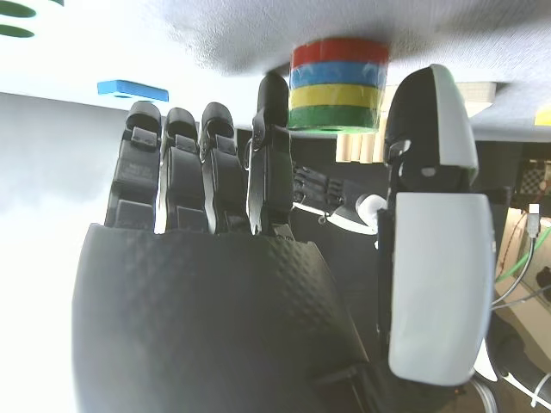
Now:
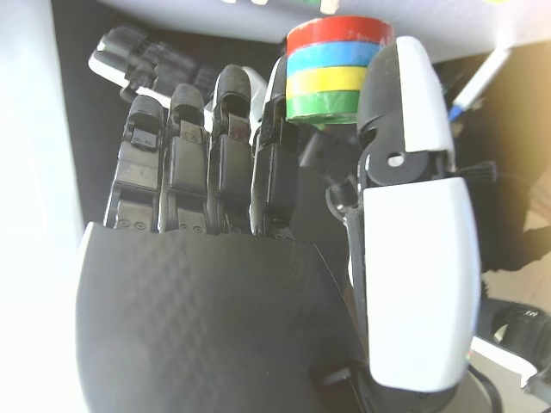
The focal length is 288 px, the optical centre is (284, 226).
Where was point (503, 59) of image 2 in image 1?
out of view
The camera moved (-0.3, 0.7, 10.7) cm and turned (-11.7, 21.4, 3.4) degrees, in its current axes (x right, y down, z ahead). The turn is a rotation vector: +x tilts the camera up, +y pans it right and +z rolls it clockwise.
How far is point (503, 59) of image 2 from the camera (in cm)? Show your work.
Same point in image 1: out of view, so can't triangulate
Depth ≈ 40.8 cm
